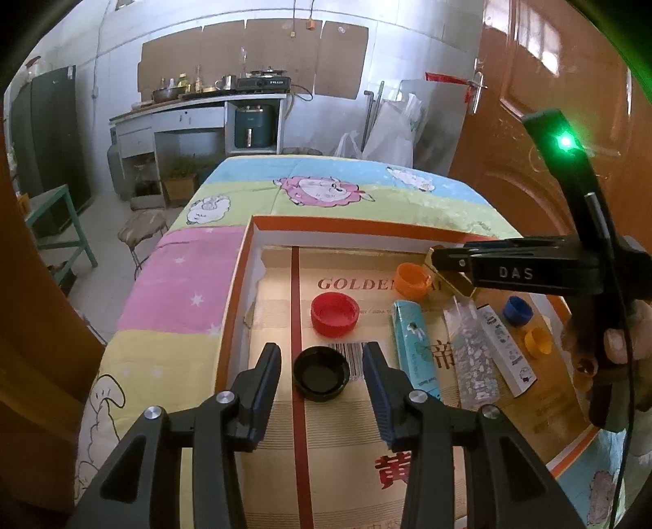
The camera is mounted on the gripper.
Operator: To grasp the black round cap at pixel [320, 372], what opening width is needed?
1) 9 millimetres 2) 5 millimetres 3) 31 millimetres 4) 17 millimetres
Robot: 3
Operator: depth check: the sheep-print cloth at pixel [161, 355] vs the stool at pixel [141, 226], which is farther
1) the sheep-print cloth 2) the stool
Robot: 2
